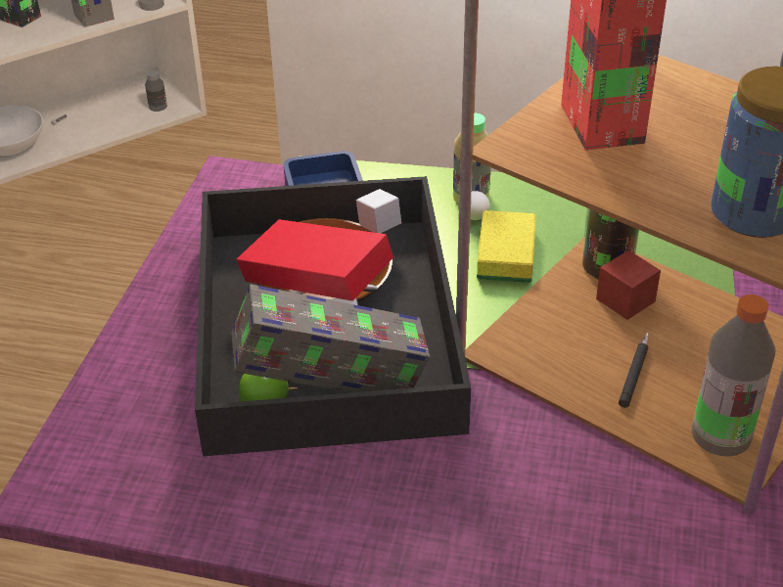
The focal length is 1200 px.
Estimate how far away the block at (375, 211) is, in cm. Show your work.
True span ≈ 5.3 cm
Opposite edges: (359, 214), (398, 208)
Span in the image = √((398 − 359)² + (214 − 208)²) = 39 px
Distance = focal length × true span / span in the image = 1200 × 5.3 / 39 = 163.1 cm
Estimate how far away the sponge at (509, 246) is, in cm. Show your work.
True span ≈ 7.0 cm
Opposite edges: (479, 244), (533, 248)
Span in the image = √((533 − 479)² + (248 − 244)²) = 54 px
Distance = focal length × true span / span in the image = 1200 × 7.0 / 54 = 155.6 cm
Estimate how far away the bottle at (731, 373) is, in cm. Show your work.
True span ≈ 6.3 cm
Opposite edges: (706, 366), (766, 383)
Span in the image = √((766 − 706)² + (383 − 366)²) = 62 px
Distance = focal length × true span / span in the image = 1200 × 6.3 / 62 = 121.9 cm
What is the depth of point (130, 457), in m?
1.340
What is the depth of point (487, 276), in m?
1.556
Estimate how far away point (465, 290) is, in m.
1.371
